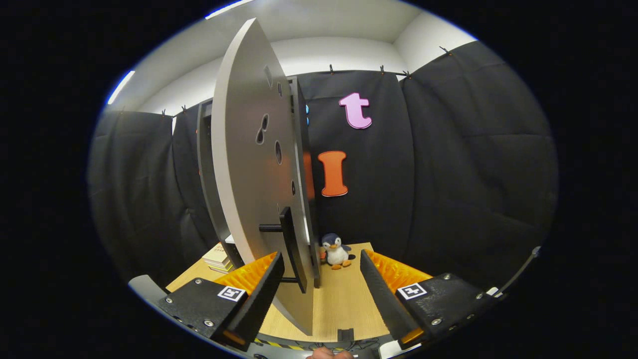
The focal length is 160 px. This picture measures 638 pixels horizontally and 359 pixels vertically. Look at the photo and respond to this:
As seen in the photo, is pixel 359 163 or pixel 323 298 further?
pixel 359 163

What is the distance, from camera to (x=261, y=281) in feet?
0.31

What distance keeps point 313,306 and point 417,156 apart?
108.2 centimetres

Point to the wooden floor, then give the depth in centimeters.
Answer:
[338,304], 46.9 centimeters

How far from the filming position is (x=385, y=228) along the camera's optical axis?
3.397 ft

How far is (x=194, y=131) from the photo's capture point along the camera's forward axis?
34.80 inches

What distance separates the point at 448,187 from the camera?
75.2cm

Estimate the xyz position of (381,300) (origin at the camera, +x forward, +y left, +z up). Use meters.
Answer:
(0.077, -0.039, -0.088)

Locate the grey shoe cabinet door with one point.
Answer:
(249, 165)

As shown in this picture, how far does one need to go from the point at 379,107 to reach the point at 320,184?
0.68 meters

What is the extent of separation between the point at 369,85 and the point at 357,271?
1242mm

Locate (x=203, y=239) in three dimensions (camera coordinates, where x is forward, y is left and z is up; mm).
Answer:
(997, 976, -500)

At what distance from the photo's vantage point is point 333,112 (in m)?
0.90

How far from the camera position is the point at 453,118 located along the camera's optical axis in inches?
24.27

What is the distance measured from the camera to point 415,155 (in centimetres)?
91.5

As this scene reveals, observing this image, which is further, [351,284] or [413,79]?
[413,79]

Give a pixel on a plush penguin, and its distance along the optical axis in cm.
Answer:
[335, 251], 72.7 cm

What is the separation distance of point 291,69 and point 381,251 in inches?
65.76

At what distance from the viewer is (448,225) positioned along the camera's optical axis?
0.76 m

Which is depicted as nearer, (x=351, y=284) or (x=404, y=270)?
(x=404, y=270)
